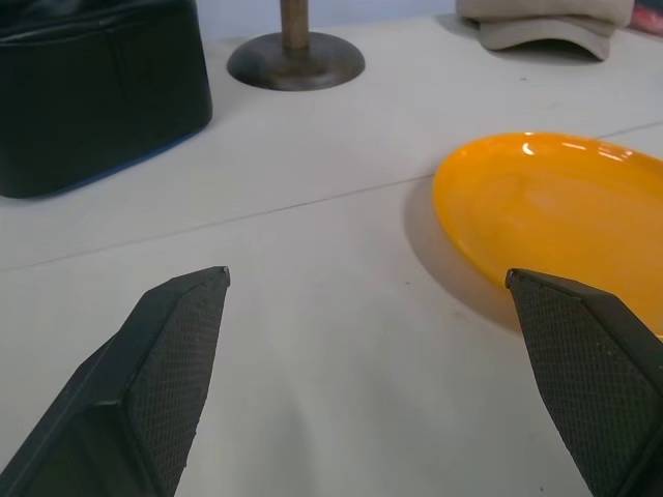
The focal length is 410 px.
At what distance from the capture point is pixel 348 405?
189mm

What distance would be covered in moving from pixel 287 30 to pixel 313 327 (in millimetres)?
404

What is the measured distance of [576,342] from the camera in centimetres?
7.6

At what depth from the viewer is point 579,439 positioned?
0.240ft

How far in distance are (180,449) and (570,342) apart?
7.4 centimetres

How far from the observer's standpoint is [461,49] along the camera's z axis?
1.778 ft

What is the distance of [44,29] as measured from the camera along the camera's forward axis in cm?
25.8

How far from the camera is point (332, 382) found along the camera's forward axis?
19.8 cm

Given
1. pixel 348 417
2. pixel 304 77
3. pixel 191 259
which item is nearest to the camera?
pixel 348 417

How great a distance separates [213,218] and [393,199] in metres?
0.13

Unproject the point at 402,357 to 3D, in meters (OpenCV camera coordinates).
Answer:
(0.036, 0.055, 0.207)

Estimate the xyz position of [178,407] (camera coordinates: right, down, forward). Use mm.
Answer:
(-27, 28, 71)

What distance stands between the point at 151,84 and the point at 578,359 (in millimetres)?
345

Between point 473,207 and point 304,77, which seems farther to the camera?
point 304,77

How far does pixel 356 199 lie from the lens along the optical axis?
30.6 cm

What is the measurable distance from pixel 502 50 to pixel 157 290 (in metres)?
0.59

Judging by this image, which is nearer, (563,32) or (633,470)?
(633,470)

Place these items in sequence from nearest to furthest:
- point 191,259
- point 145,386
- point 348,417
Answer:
point 145,386 → point 348,417 → point 191,259

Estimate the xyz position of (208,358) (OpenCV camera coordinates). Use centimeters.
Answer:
(-2.6, 2.3, 8.7)

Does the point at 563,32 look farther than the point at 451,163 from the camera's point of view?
Yes

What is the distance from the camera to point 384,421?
0.18m

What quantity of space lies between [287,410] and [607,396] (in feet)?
0.48

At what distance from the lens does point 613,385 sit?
0.07m
